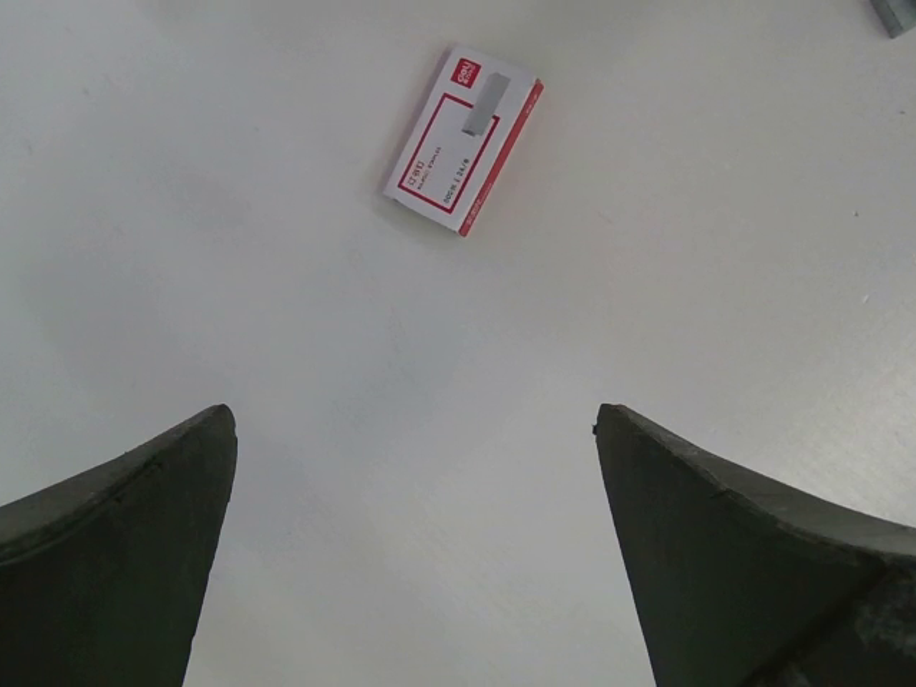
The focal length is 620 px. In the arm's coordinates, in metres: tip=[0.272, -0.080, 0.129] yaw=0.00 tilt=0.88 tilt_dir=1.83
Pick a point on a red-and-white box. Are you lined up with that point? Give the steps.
Red-and-white box: pixel (484, 93)
Spot straight below the gripper: (503, 377)
Error right in the image ≈ -0.006 m
Error up in the image ≈ 0.116 m
Image right, in the arm's axes = (cos(yaw), sin(yaw)) = (cos(0.00), sin(0.00)) = (1.000, 0.000)
Image up, in the arm's axes = (-sin(yaw), cos(yaw)) = (0.000, 1.000)
Move = error right × image right + error up × image up = -0.006 × (1.000, 0.000) + 0.116 × (0.000, 1.000) = (-0.006, 0.116) m
New position = tip + move = (0.272, -0.080) + (-0.006, 0.116) = (0.266, 0.036) m
Length of the move = √((-0.006)² + 0.116²) = 0.116 m
Lined up (within 0.02 m)? 0.116 ≥ 0.02, so no
